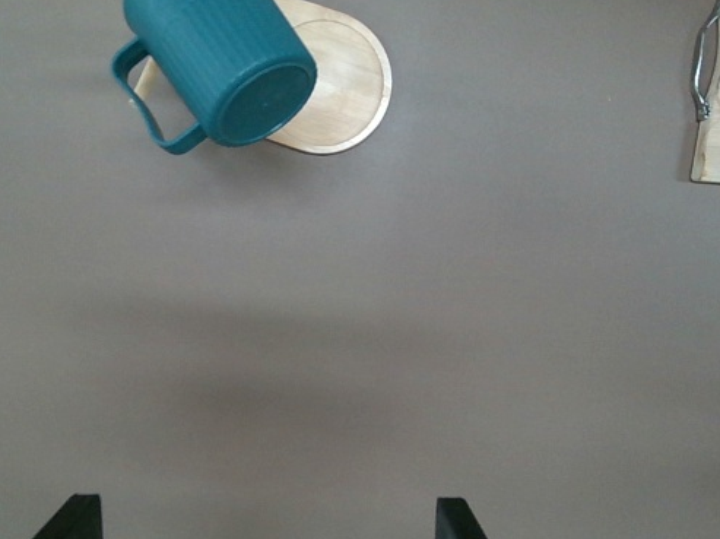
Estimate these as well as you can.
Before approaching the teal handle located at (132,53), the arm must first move 9.9cm left and 19.5cm up.
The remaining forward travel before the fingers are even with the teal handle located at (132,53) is 20.5cm.
